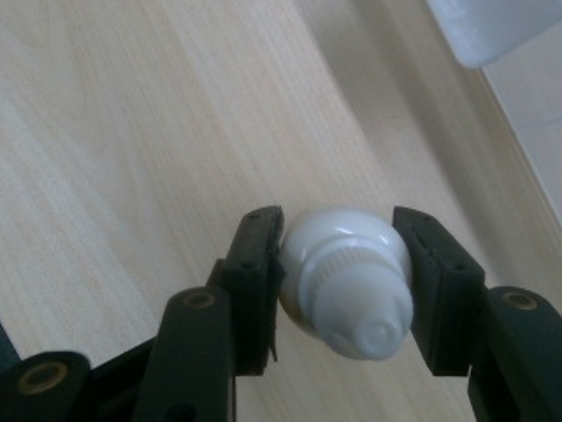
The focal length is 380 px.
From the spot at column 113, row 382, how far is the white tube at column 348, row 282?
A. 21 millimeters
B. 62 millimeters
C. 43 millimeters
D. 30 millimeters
C. 43 millimeters

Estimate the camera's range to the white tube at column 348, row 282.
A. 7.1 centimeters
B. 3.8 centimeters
A. 7.1 centimeters

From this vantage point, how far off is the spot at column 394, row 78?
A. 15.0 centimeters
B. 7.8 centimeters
A. 15.0 centimeters

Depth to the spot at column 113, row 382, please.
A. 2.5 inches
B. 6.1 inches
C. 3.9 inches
A. 2.5 inches

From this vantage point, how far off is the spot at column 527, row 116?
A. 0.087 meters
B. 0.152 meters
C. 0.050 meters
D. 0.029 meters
B. 0.152 meters

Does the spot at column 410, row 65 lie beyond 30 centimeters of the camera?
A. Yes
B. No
B. No

